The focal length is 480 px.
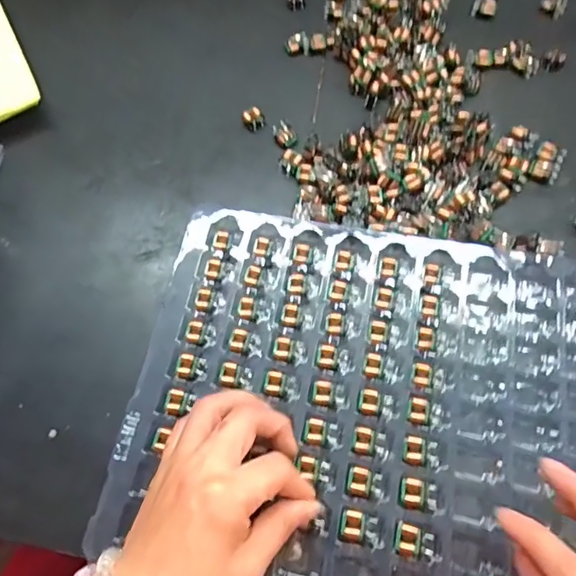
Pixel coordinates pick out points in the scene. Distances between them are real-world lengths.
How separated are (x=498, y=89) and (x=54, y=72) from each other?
0.39 m

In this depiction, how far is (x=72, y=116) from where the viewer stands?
417mm

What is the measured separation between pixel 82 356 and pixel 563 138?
1.328ft

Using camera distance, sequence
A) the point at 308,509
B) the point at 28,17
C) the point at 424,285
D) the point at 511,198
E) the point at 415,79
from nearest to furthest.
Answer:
1. the point at 308,509
2. the point at 424,285
3. the point at 511,198
4. the point at 415,79
5. the point at 28,17

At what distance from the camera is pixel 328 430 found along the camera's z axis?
29.8 centimetres

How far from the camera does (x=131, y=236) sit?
0.37 m

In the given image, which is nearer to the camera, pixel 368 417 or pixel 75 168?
pixel 368 417

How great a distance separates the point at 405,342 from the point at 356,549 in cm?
12.5

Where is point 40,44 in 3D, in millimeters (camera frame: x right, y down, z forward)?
(-230, -225, 445)

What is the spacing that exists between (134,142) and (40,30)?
0.17 m

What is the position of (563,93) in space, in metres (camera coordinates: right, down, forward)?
(0.231, -0.163, 0.403)

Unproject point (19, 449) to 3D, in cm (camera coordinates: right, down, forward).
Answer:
(-17.5, 10.5, 31.2)

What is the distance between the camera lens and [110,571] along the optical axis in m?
0.23

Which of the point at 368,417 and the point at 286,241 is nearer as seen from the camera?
the point at 368,417

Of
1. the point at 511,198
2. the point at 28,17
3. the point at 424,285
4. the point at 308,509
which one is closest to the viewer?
the point at 308,509

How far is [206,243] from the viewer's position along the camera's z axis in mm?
350

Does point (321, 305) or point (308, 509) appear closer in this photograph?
point (308, 509)

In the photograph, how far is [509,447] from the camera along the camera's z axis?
0.28 meters

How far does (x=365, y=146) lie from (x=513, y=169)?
0.375 feet

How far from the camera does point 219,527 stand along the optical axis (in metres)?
0.22

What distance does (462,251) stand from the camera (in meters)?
0.33

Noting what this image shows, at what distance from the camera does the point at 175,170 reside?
1.290 feet

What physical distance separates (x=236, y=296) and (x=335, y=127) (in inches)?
6.91
